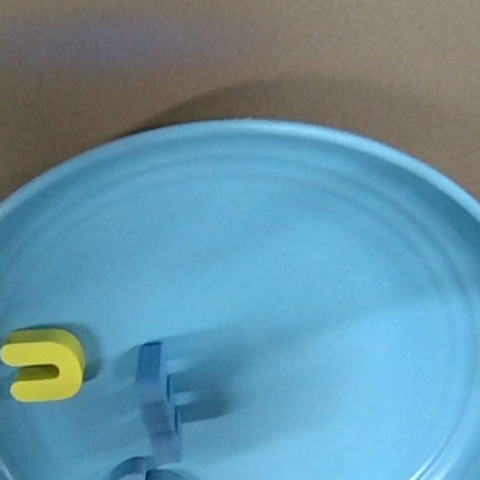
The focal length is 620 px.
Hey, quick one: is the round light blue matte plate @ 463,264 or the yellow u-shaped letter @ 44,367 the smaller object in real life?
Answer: yellow u-shaped letter
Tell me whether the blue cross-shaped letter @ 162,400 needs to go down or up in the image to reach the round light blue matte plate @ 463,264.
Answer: up
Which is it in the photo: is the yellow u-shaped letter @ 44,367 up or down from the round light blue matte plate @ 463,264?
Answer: down
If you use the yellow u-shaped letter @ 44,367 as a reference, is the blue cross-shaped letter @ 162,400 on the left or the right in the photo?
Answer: right
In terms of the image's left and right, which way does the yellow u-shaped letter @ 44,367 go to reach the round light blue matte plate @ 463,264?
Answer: right
